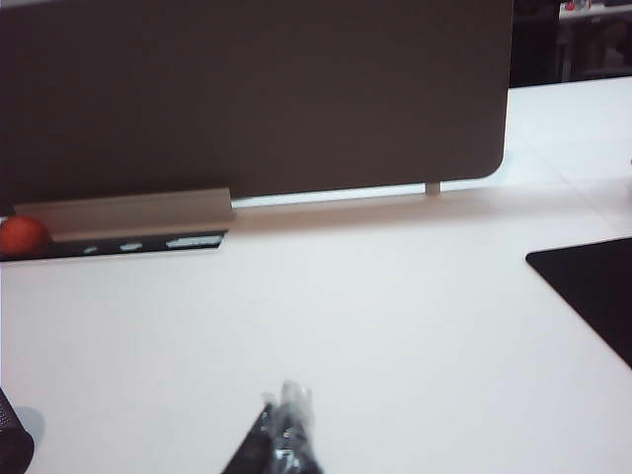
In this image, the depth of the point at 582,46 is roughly 3067 mm.
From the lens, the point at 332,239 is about 626 mm away.
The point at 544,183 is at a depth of 706 mm.
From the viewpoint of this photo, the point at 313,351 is 428 mm away.
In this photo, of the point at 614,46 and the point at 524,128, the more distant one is the point at 614,46.
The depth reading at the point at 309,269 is 563 mm.
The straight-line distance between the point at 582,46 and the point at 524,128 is 2707 mm.
